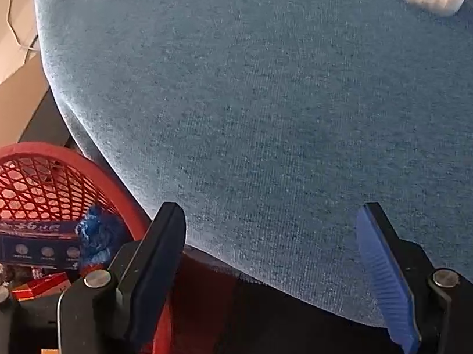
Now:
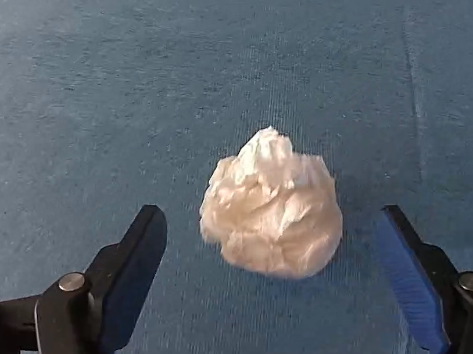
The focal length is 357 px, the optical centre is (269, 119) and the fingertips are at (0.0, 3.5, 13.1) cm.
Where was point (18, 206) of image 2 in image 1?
out of view
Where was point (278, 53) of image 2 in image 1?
out of view
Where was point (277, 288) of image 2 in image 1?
[431, 20]
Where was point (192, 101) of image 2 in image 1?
out of view
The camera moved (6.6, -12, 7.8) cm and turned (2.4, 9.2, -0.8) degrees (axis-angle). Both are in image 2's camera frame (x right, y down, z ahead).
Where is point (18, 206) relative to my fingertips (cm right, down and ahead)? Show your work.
In image 1: out of view, so can't triangulate
Estimated depth ≈ 13.1 cm
Right of the camera ≈ -11.5 cm
Down from the camera ≈ 4.0 cm
Offset = (right, down, depth) - fingertips = (-11.5, 4.0, 13.1) - (0.0, 3.5, 13.1) = (-11.5, 0.5, 0.0) cm
Is that point where the fingertips would close? no
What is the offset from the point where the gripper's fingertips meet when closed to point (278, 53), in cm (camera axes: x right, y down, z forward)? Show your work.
In image 1: out of view, so can't triangulate
Estimated depth ≈ 18.2 cm
Right of the camera = (x - centre x) · depth / focal length = (278 - 269) · 18.2 / 357 = 0.5 cm
Down from the camera = (y - centre y) · depth / focal length = (53 - 119) · 18.2 / 357 = -3.4 cm
Offset = (right, down, depth) - fingertips = (0.5, -3.4, 18.2) - (0.0, 3.5, 13.1) = (0.5, -6.9, 5.1) cm
Is that point where the fingertips would close? no
